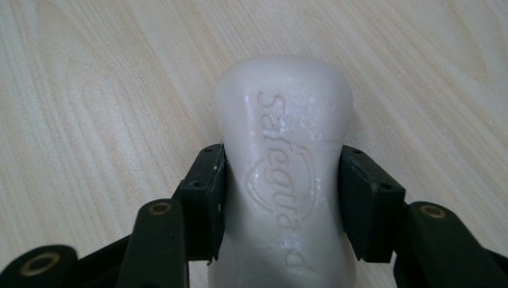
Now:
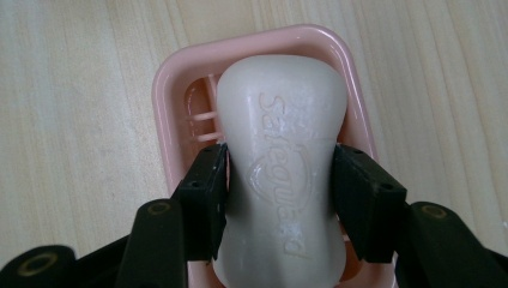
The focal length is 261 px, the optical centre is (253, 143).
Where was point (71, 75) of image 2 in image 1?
out of view
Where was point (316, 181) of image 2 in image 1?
moved
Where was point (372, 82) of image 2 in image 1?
out of view
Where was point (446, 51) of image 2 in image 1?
out of view
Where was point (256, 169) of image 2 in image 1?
moved
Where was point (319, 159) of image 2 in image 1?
moved
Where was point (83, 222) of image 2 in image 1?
out of view
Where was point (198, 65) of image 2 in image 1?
out of view
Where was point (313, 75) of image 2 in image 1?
moved
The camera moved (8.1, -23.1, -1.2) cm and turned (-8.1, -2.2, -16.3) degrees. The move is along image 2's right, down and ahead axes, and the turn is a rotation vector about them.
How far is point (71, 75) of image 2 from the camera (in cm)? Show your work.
In image 1: out of view, so can't triangulate
Depth ≈ 13.8 cm
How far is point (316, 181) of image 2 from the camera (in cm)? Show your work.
In image 1: it moved, so can't triangulate
Depth ≈ 7.8 cm
